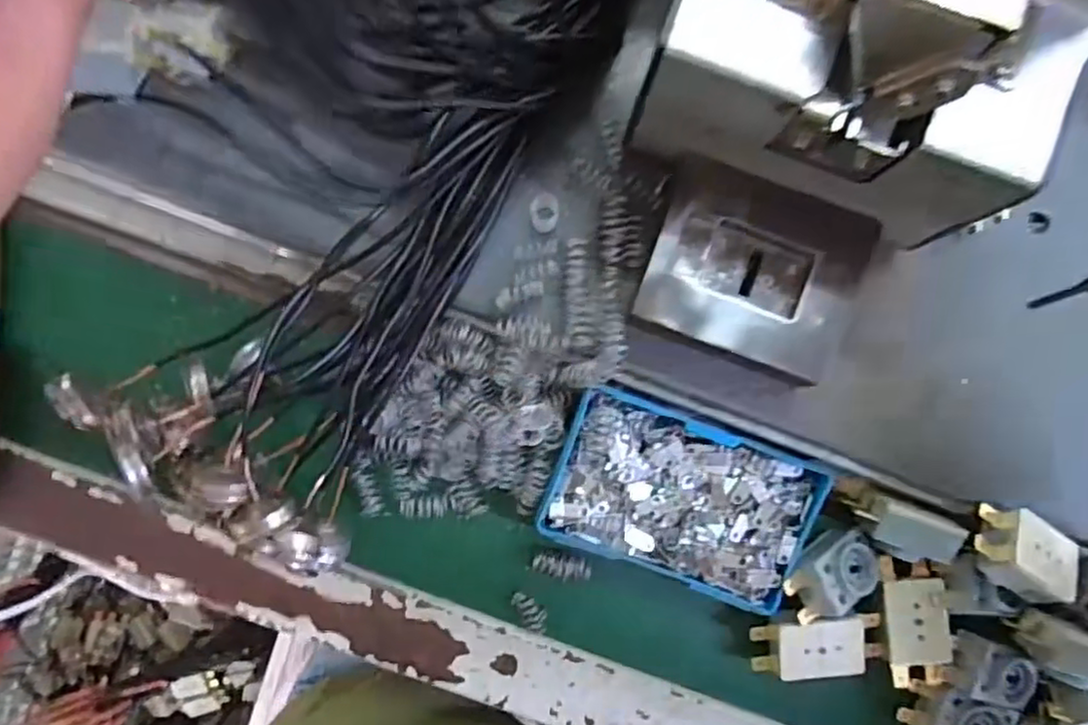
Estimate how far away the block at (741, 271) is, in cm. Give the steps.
Opposite edges: (656, 237), (850, 312)
Real span ~ 8.5 cm
Apparent span = sqrt((850 - 656)**2 + (312 - 237)**2) = 208 px
Focal length ~ 690 px
Distance from the camera = focal length * real span / apparent span = 690 * 8.5 / 208 = 28.2 cm
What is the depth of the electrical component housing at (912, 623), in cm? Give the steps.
Opposite edges: (890, 557), (898, 688)
Real span ~ 6.0 cm
Apparent span = sqrt((898 - 890)**2 + (688 - 557)**2) = 131 px
Distance from the camera = focal length * real span / apparent span = 690 * 6.0 / 131 = 31.6 cm
